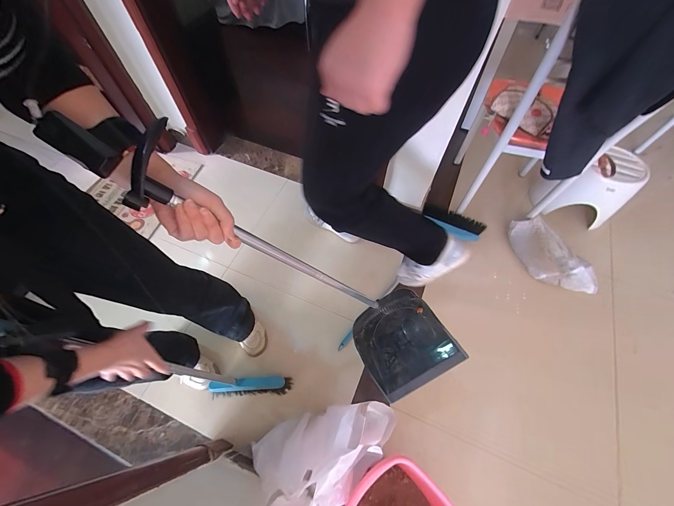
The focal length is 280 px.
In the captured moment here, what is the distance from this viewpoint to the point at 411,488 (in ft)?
2.699

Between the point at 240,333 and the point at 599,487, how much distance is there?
1152 millimetres

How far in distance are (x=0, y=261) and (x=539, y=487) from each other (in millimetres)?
1333

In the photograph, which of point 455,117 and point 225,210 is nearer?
point 225,210

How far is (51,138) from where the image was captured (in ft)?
0.984

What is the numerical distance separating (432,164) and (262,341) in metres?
0.880

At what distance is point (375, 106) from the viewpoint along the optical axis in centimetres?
34.8

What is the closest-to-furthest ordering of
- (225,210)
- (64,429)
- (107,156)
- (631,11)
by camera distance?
(107,156) → (225,210) → (631,11) → (64,429)

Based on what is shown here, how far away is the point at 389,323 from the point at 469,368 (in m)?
0.419

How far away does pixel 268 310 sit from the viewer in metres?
1.104

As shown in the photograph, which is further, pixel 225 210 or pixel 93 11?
pixel 93 11

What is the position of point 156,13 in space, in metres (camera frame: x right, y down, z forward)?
(-0.745, -0.985, 1.173)

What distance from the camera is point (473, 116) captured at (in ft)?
5.179

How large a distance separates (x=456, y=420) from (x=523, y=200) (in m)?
1.148

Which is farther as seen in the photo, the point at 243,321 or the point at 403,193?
the point at 403,193

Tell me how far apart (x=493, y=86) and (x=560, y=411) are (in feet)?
4.018

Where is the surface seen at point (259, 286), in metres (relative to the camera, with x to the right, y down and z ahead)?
(-0.311, 0.134, 1.141)

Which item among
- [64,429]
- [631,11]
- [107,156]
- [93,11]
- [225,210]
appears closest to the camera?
[107,156]

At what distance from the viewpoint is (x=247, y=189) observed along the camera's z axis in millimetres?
1456

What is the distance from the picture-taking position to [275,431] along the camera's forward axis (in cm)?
83.7

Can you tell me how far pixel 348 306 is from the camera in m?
1.093

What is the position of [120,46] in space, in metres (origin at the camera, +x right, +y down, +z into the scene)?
(-0.821, -0.783, 1.080)

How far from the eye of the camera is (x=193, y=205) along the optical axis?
13.83 inches
